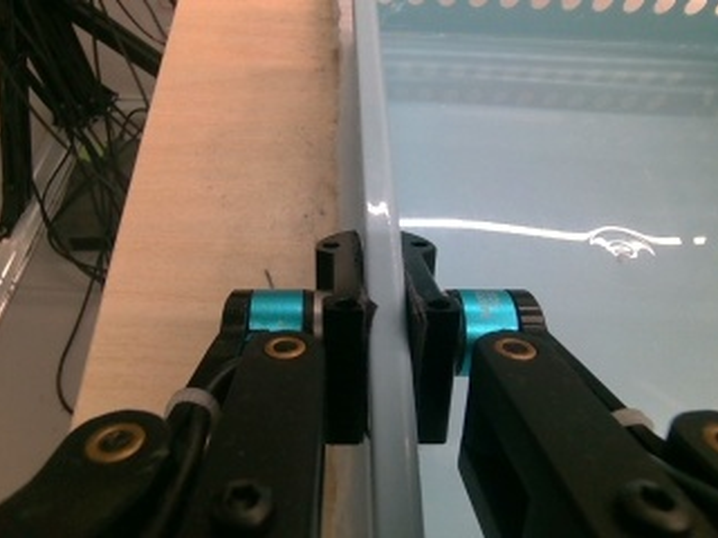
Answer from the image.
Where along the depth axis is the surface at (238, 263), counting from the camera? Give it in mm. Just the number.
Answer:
199
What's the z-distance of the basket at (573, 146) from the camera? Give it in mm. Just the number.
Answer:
232
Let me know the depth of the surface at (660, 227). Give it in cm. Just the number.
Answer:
21.1
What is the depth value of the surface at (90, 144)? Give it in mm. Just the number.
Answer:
929
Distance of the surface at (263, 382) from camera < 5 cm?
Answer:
No
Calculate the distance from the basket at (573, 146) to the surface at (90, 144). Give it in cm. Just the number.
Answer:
96.0
